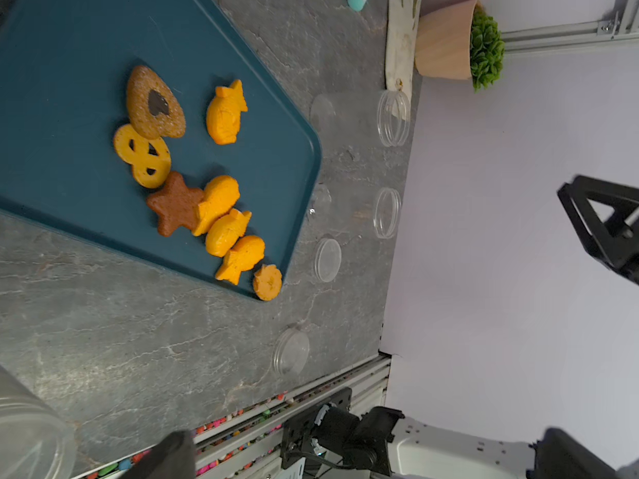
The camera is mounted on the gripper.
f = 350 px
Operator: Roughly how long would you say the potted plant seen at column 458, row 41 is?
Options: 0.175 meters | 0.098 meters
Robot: 0.175 meters
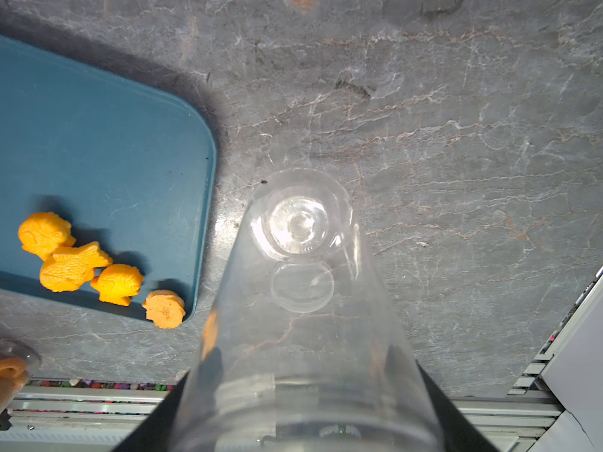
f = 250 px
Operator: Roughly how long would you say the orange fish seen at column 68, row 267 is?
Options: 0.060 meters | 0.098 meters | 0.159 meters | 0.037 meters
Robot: 0.060 meters
